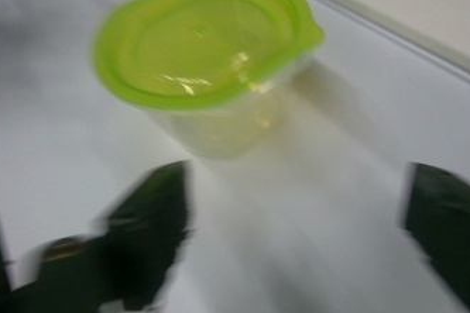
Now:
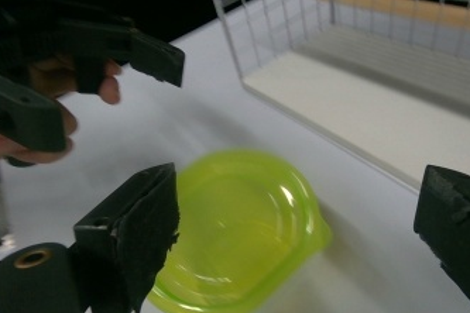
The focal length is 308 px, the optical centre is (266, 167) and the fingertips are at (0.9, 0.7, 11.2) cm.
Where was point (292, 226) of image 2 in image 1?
[284, 22]
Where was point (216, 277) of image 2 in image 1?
[190, 78]
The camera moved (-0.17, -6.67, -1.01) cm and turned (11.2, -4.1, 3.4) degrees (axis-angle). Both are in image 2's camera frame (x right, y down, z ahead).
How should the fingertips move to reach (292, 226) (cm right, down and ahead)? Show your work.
In image 1: (284, 22)
Lens distortion: small
Corrected for the turn = (284, 22) rotated by (-11.2, 4.1, -3.4) degrees = (298, 88)
Parallax in y = 88 - 226 = -138 px
Pixels from centre = 88 - 167 = -79 px
Depth = (focal length * move down - pixels from centre * move ahead) / parallax = (308 * (-6.67) - (-79) * (-1.01)) / (-138) = (-2054.36 - 79.79) / (-138) = -2134.15 / (-138) = 15.5 cm
Right of the camera = (x - centre x) * depth / focal length = (292 - 266) * 15.5 / 308 = 1.3 cm
Down from the camera = (y - centre y) * depth / focal length = (226 - 167) * 15.5 / 308 = 3.0 cm
From the fingertips = (right, down, depth) - fingertips = (1.3, 3.0, 15.5) - (0.9, 0.7, 11.2) = (0.4, 2.3, 4.3) cm
Is that point where the fingertips would close? no
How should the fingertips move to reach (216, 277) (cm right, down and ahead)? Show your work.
In image 1: (190, 78)
Lens distortion: small
Corrected for the turn = (190, 78) rotated by (-11.2, 4.1, -3.4) degrees = (212, 145)
Parallax in y = 145 - 277 = -132 px
Pixels from centre = 145 - 167 = -22 px
Depth = (focal length * move down - pixels from centre * move ahead) / parallax = (308 * (-6.67) - (-22) * (-1.01)) / (-132) = (-2054.36 - 22.22) / (-132) = -2076.58 / (-132) = 15.7 cm
Right of the camera = (x - centre x) * depth / focal length = (216 - 266) * 15.7 / 308 = -2.5 cm
Down from the camera = (y - centre y) * depth / focal length = (277 - 167) * 15.7 / 308 = 5.6 cm
From the fingertips = (right, down, depth) - fingertips = (-2.5, 5.6, 15.7) - (0.9, 0.7, 11.2) = (-3.4, 4.9, 4.5) cm
Is that point where the fingertips would close? no
